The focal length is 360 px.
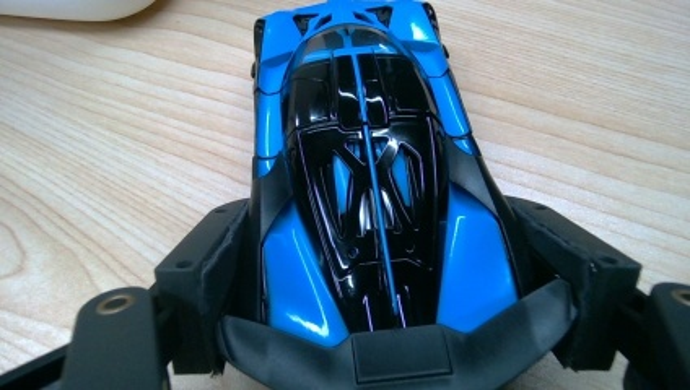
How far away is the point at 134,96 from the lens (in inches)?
5.86

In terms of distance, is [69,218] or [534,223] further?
[69,218]

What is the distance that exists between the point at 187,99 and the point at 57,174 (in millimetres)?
55

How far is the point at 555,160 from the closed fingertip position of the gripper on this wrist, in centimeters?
7.0

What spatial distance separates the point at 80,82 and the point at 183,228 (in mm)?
95

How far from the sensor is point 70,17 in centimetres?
16.9

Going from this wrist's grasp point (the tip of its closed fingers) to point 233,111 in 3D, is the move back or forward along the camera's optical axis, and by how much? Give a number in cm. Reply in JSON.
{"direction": "forward", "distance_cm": 3.0}

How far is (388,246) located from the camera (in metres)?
0.07

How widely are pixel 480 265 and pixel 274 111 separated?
0.06 metres

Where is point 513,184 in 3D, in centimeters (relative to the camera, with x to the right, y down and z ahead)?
(5.8, -0.4, 12.1)

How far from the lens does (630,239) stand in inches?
4.31

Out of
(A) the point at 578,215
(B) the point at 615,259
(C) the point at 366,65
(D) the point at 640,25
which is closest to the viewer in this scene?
(B) the point at 615,259

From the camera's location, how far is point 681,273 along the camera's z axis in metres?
0.10

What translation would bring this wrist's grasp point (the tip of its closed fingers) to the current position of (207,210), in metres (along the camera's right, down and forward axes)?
(-0.055, -0.001, 0.008)

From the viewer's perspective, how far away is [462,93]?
5.62 inches

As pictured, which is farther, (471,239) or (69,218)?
(69,218)

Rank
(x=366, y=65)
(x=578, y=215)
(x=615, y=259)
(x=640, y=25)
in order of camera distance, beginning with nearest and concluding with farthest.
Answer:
(x=615, y=259)
(x=366, y=65)
(x=578, y=215)
(x=640, y=25)

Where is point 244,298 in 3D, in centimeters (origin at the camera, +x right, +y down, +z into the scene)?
(-2.0, 2.1, 7.2)

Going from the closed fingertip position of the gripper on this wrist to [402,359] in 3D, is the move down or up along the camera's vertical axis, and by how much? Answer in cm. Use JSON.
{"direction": "down", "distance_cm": 1.8}

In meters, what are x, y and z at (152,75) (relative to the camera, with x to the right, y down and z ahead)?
(-0.085, -0.053, 0.155)

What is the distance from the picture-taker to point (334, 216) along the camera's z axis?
73 mm

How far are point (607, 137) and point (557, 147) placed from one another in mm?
20

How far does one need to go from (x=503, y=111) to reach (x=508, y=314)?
0.10m

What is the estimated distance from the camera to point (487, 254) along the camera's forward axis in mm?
71

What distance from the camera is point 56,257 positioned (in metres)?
0.11

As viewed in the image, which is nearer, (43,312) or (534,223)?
(534,223)
